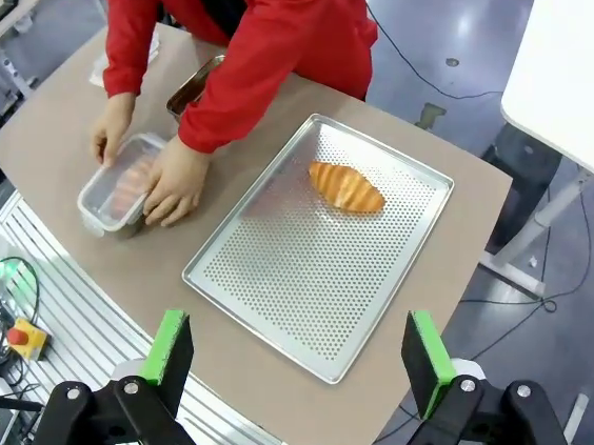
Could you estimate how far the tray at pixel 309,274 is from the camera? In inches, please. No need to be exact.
Roughly 24 inches from the viewpoint.
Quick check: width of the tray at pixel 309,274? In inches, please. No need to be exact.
Close to 12 inches.
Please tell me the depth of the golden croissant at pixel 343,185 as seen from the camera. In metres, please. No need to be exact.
0.62 metres from the camera.
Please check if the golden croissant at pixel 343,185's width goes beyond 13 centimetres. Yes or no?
no
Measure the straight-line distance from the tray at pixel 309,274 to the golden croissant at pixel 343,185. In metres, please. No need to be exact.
Just about 0.15 metres.
